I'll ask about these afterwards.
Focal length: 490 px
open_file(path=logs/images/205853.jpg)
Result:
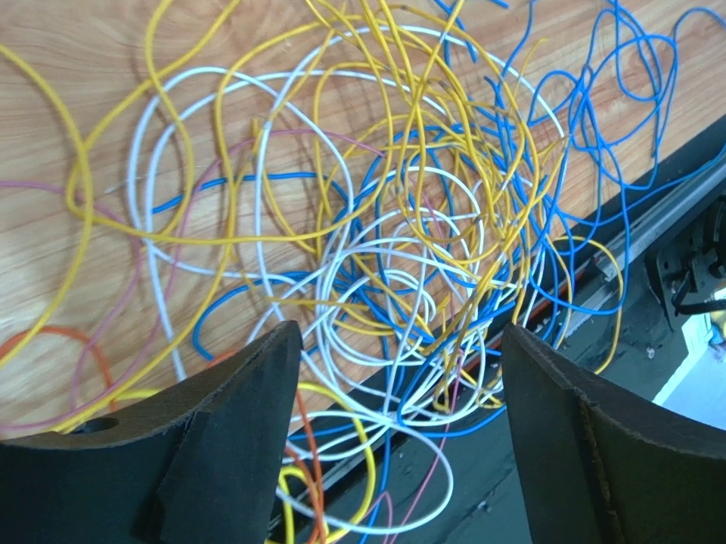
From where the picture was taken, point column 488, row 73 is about 10.0 inches away.
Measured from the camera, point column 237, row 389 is 3.7 inches away.
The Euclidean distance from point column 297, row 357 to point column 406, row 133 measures 4.9 inches.
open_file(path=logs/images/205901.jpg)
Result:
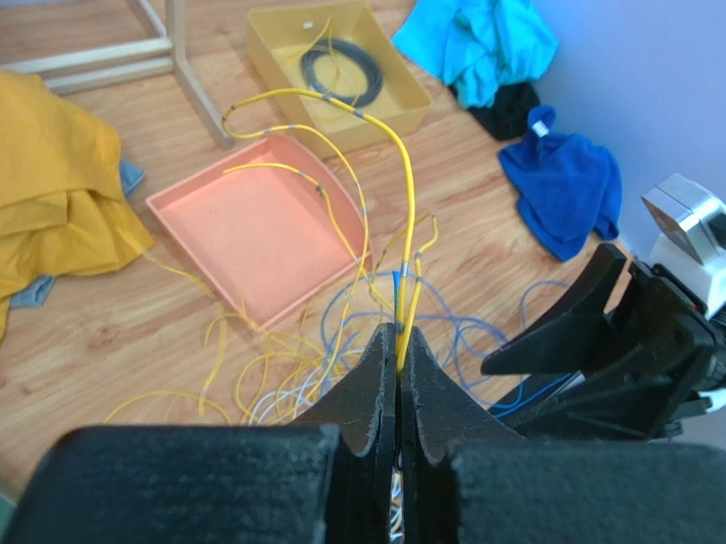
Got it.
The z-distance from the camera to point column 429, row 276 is 24.5 inches.
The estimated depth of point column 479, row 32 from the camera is 28.6 inches.
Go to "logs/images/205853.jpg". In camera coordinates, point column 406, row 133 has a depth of 8.8 inches.
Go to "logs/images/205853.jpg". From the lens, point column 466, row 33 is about 9.7 inches away.
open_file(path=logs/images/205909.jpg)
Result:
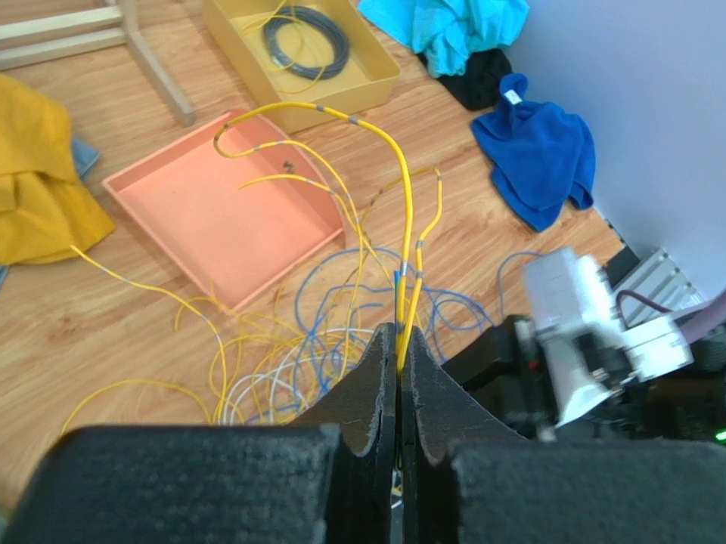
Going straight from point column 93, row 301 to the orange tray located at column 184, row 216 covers 4.9 inches.
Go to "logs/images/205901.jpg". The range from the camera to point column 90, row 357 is 18.9 inches.
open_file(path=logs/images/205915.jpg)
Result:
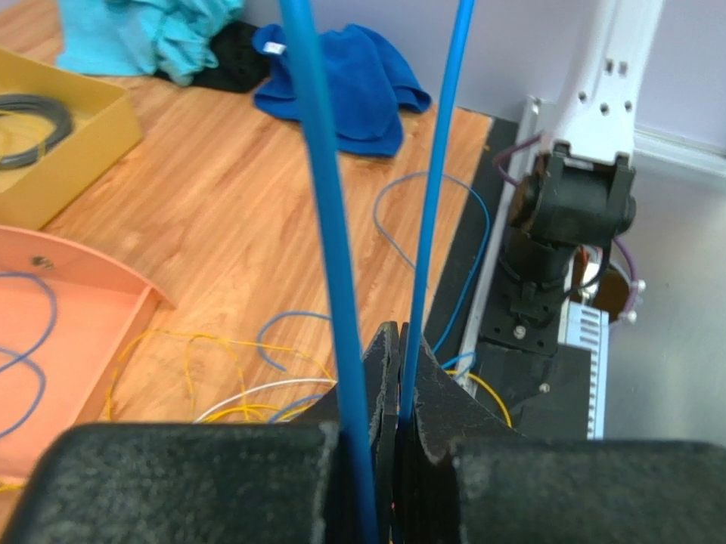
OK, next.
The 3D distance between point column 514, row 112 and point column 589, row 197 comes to 15.2 inches.
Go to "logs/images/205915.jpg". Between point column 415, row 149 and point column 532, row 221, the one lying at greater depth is point column 415, row 149.
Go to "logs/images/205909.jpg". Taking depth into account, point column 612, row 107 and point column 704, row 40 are 5.7 inches apart.
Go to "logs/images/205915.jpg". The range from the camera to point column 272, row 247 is 19.5 inches.
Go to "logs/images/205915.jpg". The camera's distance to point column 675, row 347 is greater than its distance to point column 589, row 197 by 3.1 inches.
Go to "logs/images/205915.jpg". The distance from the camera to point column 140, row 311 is 16.3 inches.
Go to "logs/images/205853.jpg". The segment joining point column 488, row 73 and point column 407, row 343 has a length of 5.8 inches.
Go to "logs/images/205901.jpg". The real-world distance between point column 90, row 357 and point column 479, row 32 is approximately 26.2 inches.
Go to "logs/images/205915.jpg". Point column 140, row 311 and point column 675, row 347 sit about 18.8 inches from each other.
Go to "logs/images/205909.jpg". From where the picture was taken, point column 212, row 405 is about 18.9 inches away.
